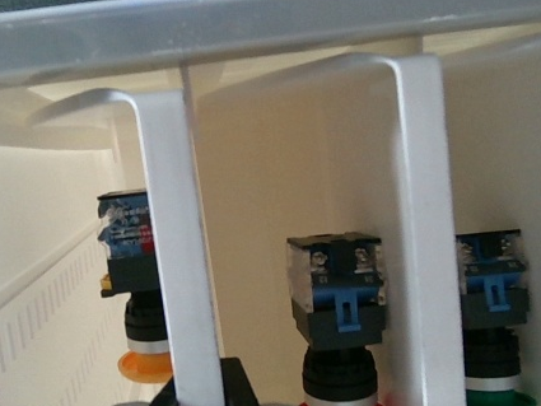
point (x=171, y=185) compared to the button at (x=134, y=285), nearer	point (x=171, y=185)
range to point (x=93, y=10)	107mm
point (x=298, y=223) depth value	250mm
